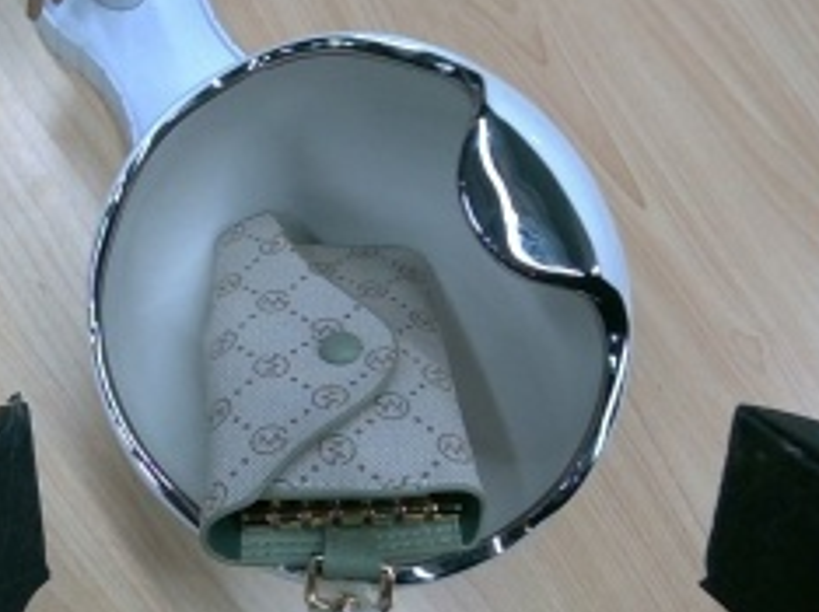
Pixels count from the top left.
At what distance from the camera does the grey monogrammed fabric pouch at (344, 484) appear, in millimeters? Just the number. 165
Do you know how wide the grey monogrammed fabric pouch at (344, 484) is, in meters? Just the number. 0.060
